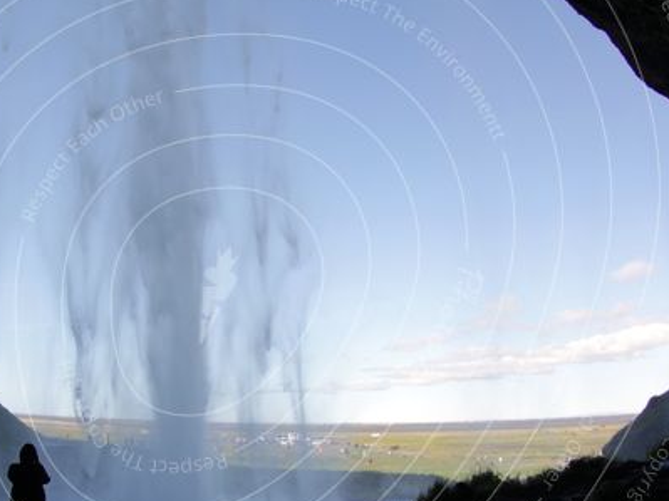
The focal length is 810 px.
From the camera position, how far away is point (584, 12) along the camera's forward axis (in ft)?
56.9

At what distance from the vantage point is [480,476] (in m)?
19.5

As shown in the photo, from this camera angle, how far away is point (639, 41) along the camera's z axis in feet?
54.6

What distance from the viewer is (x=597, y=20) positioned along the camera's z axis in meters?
17.2

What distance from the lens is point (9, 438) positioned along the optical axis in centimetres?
6115
